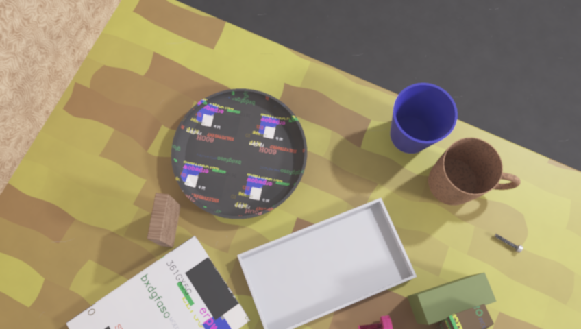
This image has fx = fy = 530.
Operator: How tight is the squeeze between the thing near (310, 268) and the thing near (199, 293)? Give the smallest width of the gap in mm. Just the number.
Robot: 15
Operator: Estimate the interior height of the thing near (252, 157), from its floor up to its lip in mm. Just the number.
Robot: 18
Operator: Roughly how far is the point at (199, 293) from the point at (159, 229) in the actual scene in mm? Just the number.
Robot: 114
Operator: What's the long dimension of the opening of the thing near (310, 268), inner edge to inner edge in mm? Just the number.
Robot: 216
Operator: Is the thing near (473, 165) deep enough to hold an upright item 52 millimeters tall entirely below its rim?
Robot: yes
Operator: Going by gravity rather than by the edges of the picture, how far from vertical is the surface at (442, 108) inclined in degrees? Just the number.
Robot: 8
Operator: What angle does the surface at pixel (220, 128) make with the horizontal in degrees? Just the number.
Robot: 0
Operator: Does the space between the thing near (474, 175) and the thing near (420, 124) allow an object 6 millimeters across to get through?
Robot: yes
